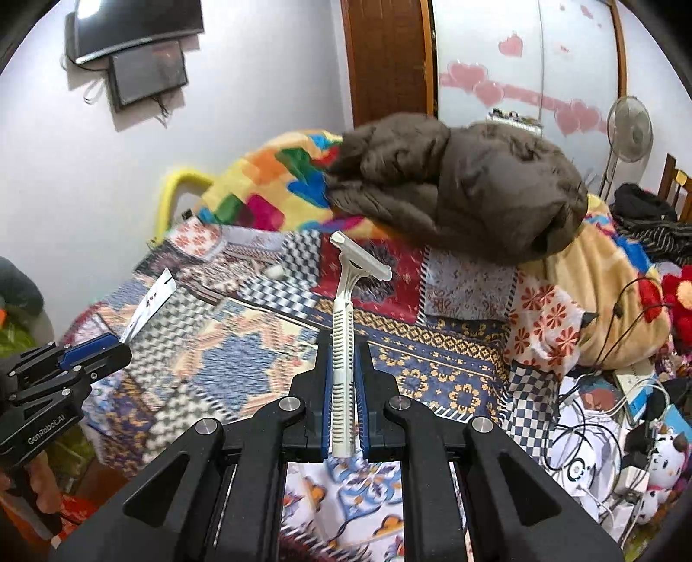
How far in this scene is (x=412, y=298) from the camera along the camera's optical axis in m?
0.435

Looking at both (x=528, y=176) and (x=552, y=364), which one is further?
(x=552, y=364)

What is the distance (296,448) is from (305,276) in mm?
478

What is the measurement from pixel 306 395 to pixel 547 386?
399mm

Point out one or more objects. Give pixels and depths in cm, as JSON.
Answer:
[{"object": "white disposable razor", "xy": [346, 303], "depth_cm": 13.5}]

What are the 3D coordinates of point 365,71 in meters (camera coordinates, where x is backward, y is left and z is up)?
(-1.966, -0.270, 2.084)

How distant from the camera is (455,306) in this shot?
15.37 inches

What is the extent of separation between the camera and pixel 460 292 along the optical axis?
38.8 centimetres

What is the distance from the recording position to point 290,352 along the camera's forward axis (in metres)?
0.360

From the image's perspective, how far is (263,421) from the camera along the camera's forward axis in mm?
67

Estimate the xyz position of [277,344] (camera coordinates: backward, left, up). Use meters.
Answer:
(-0.372, 0.087, -0.084)

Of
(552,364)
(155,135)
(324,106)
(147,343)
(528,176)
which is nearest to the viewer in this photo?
(528,176)

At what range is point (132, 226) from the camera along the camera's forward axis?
96.5cm

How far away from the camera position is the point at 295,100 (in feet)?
5.552

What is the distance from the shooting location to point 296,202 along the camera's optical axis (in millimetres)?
641

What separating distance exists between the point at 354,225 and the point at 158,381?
0.434 metres

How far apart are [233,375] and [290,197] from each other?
46.8 centimetres

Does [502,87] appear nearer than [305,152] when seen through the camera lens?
No
